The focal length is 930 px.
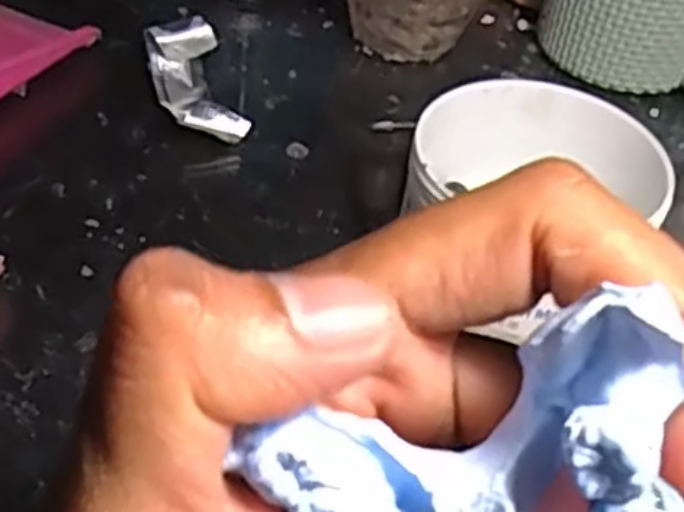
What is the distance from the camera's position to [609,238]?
0.130m

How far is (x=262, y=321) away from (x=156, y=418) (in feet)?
0.057

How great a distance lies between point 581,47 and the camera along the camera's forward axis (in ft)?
1.571

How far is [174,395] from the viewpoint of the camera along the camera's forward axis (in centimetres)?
10.6

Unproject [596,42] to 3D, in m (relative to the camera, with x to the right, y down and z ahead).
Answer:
(0.126, -0.106, 0.473)

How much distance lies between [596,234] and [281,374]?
49 mm

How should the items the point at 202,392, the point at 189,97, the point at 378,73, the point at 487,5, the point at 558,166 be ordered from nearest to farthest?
the point at 202,392, the point at 558,166, the point at 189,97, the point at 378,73, the point at 487,5

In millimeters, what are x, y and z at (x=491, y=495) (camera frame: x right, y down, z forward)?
(21, 33, 129)

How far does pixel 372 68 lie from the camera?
485mm

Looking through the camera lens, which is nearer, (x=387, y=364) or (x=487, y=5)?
(x=387, y=364)

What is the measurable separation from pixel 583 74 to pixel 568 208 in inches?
14.78

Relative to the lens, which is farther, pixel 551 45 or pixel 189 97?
pixel 551 45

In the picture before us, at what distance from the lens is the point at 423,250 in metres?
0.136

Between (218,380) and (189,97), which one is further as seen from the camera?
(189,97)

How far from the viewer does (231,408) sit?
0.110 metres

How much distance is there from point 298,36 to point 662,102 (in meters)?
0.191

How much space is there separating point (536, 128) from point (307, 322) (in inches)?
11.26

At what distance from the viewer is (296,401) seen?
0.115 metres

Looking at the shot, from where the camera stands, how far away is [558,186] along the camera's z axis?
0.134 meters

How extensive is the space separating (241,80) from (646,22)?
19.7cm

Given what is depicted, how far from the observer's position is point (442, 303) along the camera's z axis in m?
0.138

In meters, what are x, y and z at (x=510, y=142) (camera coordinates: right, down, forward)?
(0.068, -0.046, 0.382)

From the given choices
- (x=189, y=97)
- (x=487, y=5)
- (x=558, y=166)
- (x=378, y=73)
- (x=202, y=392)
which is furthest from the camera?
(x=487, y=5)
